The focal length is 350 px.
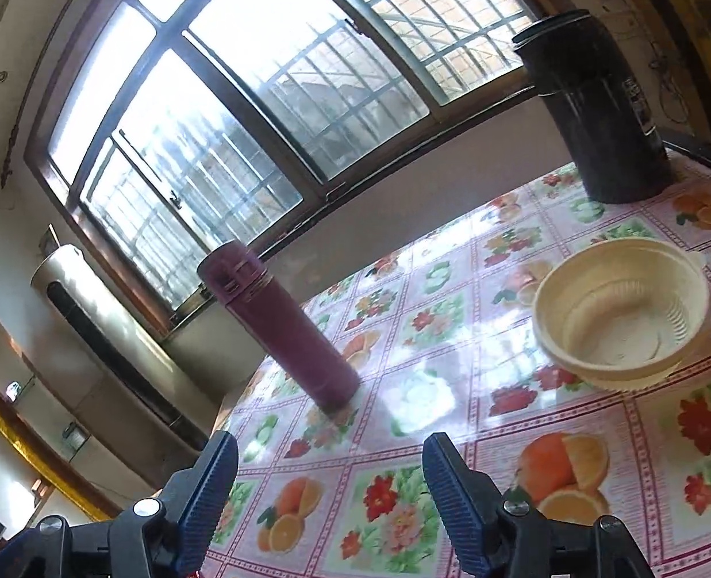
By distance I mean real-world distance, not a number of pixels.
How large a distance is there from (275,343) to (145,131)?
5.822 feet

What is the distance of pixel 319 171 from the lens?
148.4cm

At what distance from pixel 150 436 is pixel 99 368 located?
1.833 feet

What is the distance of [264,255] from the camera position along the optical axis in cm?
156.5

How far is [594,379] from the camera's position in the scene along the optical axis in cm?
17.2

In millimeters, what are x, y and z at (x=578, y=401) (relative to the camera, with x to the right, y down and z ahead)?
(159, 71, 204)

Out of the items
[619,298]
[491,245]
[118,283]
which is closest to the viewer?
[619,298]

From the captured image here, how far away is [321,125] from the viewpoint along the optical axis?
144.5 centimetres

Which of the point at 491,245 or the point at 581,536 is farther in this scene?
the point at 491,245

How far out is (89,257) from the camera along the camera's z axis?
1770mm

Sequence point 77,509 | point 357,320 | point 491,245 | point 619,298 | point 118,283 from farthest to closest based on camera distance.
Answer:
point 118,283 > point 77,509 > point 357,320 > point 491,245 > point 619,298

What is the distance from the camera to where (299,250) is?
149.0 centimetres

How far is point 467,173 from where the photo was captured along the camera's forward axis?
116.8 cm

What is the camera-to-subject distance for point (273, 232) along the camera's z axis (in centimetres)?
162.9

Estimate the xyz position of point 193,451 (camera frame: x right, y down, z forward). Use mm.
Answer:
(-964, 947, 1785)

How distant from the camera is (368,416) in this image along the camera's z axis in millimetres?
344

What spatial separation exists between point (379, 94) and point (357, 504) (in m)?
1.481

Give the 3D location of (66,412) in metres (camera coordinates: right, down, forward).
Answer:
(-1.638, 0.634, 1.418)

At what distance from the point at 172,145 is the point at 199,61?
0.478 metres

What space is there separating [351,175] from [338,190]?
10.5 cm

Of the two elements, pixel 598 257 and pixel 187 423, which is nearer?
pixel 598 257

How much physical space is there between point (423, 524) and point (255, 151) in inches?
64.01

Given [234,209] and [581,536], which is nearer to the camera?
[581,536]
